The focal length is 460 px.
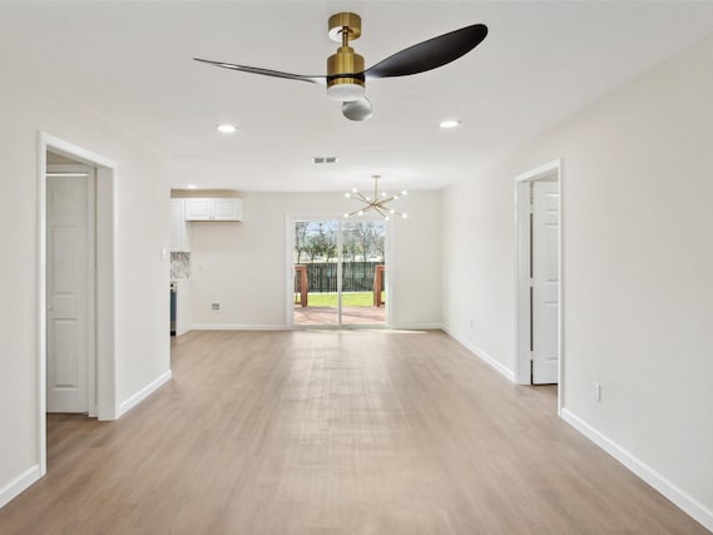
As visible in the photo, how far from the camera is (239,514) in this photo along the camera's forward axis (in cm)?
239

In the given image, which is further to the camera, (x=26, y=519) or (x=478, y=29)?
(x=26, y=519)

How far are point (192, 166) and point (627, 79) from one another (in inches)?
179

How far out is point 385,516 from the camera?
2.39 m

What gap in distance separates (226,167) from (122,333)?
2.60 metres

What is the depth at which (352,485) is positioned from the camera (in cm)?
270

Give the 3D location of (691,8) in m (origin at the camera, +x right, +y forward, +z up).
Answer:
(1.45, 2.08, 1.13)

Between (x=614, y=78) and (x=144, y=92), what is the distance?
295 cm

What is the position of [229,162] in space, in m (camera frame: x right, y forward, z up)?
(-1.49, 5.39, 1.23)

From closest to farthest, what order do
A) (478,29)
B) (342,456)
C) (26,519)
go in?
(478,29) → (26,519) → (342,456)

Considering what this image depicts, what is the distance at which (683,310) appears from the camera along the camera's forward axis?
8.33 feet

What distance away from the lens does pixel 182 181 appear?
6795 millimetres

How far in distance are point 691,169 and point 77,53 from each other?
327cm

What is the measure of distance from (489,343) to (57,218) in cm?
476

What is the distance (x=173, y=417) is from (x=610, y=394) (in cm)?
329

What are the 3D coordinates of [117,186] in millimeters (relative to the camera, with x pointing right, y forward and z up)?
(-1982, 3773, 674)

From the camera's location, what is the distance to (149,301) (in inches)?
173

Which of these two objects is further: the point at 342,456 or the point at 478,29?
the point at 342,456

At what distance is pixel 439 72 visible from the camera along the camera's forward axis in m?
2.77

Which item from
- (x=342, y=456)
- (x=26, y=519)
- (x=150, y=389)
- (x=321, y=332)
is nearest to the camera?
(x=26, y=519)

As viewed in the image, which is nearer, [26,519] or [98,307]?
[26,519]

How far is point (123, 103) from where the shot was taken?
125 inches

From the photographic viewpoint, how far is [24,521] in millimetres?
2292
